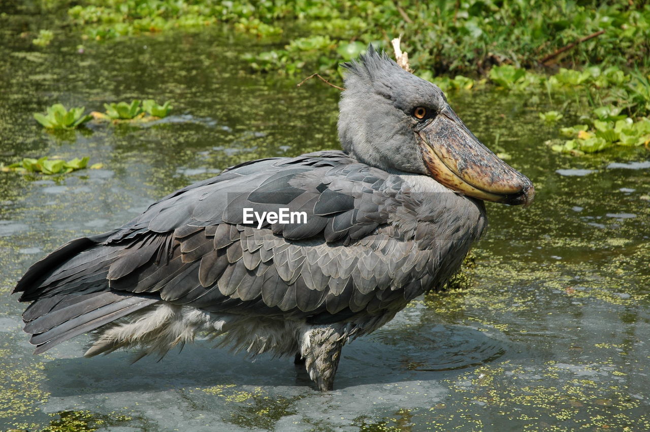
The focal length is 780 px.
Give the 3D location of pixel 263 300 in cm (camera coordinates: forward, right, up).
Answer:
(344, -27, -37)

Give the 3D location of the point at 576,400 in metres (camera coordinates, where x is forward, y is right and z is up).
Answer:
(3.36, 1.08, -0.79)

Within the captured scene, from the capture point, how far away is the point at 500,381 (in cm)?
356

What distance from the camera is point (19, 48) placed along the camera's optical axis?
11523 mm

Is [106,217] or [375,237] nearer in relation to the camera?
[375,237]

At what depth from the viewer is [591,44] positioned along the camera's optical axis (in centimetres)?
855

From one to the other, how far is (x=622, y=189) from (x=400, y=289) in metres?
2.98

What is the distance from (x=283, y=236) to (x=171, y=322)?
0.63 m

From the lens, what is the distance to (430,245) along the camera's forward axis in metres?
3.52

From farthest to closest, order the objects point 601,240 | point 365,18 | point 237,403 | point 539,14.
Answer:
point 365,18 > point 539,14 > point 601,240 > point 237,403

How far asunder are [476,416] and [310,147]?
12.6 ft

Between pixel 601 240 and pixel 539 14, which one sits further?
pixel 539 14

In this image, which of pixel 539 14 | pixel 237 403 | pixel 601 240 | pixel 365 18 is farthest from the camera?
pixel 365 18

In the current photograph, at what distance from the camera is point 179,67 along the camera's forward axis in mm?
10180

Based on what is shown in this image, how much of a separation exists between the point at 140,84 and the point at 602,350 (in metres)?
6.91

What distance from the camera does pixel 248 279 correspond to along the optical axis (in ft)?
11.3

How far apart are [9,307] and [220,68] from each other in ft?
20.7

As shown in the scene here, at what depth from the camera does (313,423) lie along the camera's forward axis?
3.26m

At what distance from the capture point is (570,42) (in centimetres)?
875

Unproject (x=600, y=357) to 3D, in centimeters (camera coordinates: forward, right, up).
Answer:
(374, 132, -67)

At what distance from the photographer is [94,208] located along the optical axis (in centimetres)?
564

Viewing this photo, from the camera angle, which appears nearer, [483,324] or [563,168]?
[483,324]

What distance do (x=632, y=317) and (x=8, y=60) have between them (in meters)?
9.24
